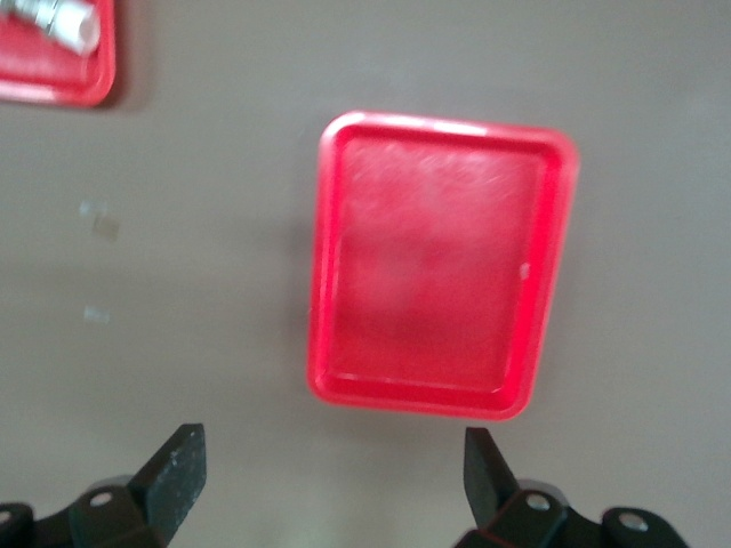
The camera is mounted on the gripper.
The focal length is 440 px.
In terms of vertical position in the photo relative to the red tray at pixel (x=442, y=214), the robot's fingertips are further down.
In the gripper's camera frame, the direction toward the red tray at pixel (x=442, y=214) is up.
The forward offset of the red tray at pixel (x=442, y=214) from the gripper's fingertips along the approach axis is 35 cm.
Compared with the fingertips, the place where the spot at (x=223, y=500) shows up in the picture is lower.
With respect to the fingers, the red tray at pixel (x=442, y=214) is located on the right.
